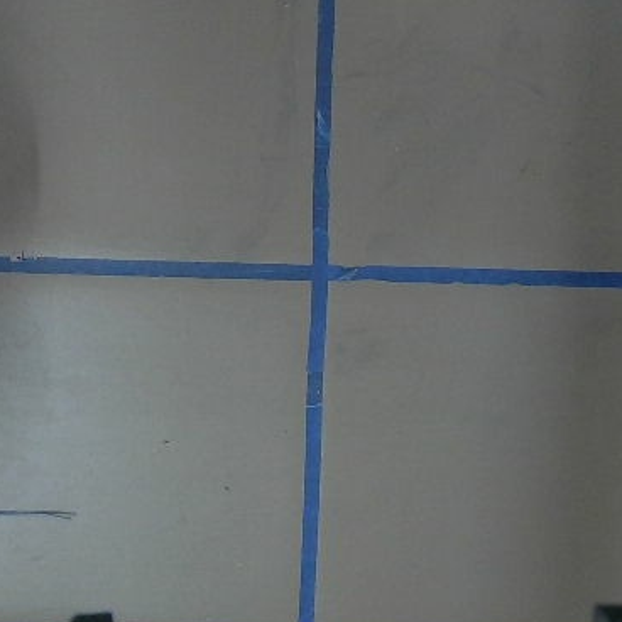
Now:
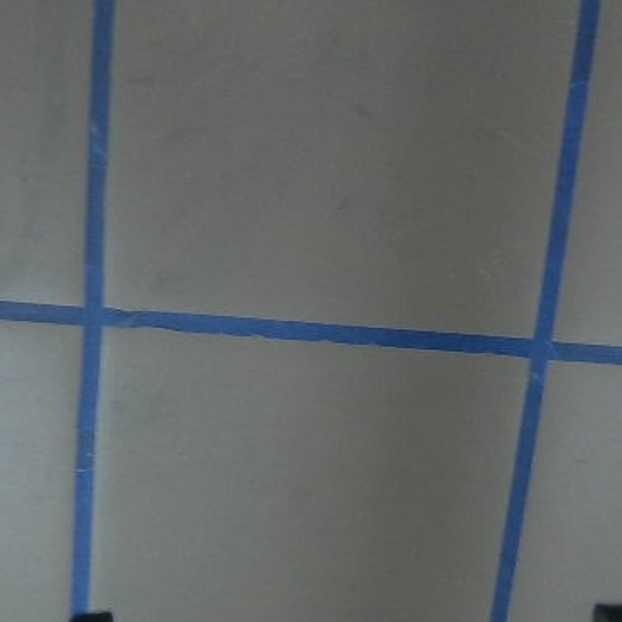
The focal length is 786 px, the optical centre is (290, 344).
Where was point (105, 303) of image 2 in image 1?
[330, 261]
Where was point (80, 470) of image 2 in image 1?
[309, 406]
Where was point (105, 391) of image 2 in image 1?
[331, 336]
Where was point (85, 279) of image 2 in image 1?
[313, 241]
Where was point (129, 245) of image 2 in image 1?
[350, 212]
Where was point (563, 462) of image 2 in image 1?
out of view
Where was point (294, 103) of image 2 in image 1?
[483, 88]
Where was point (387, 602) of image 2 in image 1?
[575, 513]
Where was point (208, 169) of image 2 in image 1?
[414, 146]
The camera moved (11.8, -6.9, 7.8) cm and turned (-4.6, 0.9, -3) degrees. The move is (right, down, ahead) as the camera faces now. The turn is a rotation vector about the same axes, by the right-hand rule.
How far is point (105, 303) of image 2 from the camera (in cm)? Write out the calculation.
Same point in image 1: (330, 261)
Lens distortion: small
Without the rotation = (330, 261) rotated by (4.6, -0.9, 3) degrees = (324, 199)
Disparity in x = 324 - 105 = 219 px
Pixels from centre = 324 - 290 = 34 px
Depth = (focal length * move right - pixels from centre * move ahead) / disparity = (786 * 11.8 - 34 * 7.8) / 219 = (9274.8 - 265.2) / 219 = 9009.6 / 219 = 41.1 cm
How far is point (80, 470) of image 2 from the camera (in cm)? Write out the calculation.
Same point in image 1: (309, 406)
Lens distortion: small
Without the rotation = (309, 406) rotated by (4.6, -0.9, 3) degrees = (295, 343)
Disparity in x = 295 - 80 = 215 px
Pixels from centre = 295 - 290 = 5 px
Depth = (focal length * move right - pixels from centre * move ahead) / disparity = (786 * 11.8 - 5 * 7.8) / 215 = (9274.8 - 39) / 215 = 9235.8 / 215 = 43.0 cm
